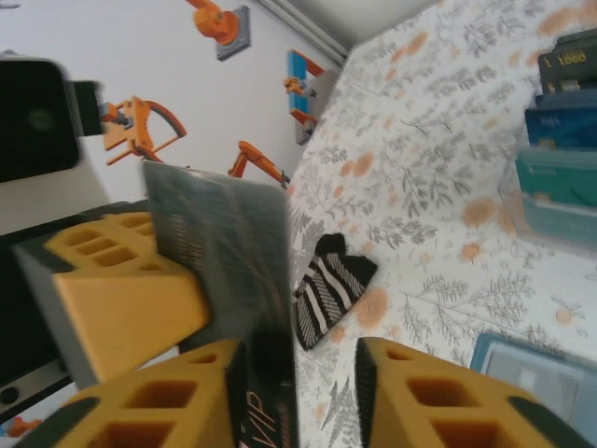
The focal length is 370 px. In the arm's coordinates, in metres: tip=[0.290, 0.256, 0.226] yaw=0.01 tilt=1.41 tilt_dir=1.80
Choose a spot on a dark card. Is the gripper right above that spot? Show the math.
Dark card: pixel (224, 247)
Spot straight below the gripper: (301, 357)
Gap right in the picture ≈ 0.008 m, ignoring height (the point only appears left of the landing spot because of the viewpoint)
Gap up in the picture ≈ 0.016 m
Picture right, in the arm's axes = (cos(yaw), sin(yaw)) = (cos(0.01), sin(0.01)) = (1.000, 0.010)
Picture up, in the arm's axes = (-sin(yaw), cos(yaw)) = (-0.010, 1.000)
Move = gap right × picture right + gap up × picture up = 0.008 × (1.000, 0.010) + 0.016 × (-0.010, 1.000) = (0.008, 0.016) m
New position = tip + move = (0.290, 0.256) + (0.008, 0.016) = (0.298, 0.272) m
Length of the move = √(0.008² + 0.016²) = 0.018 m
Lined up (within 0.02 m)? 0.018 < 0.02, so yes
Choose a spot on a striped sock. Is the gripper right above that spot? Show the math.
Striped sock: pixel (326, 285)
Spot straight below the gripper: (301, 357)
Gap right in the picture ≈ -0.195 m, ignoring height (the point only appears right of the landing spot because of the viewpoint)
Gap up in the picture ≈ 0.237 m
Picture right, in the arm's axes = (cos(yaw), sin(yaw)) = (cos(0.01), sin(0.01)) = (1.000, 0.010)
Picture up, in the arm's axes = (-sin(yaw), cos(yaw)) = (-0.010, 1.000)
Move = gap right × picture right + gap up × picture up = -0.195 × (1.000, 0.010) + 0.237 × (-0.010, 1.000) = (-0.197, 0.235) m
New position = tip + move = (0.290, 0.256) + (-0.197, 0.235) = (0.093, 0.491) m
Length of the move = √((-0.197)² + 0.235²) = 0.307 m
Lined up (within 0.02 m)? 0.307 ≥ 0.02, so no
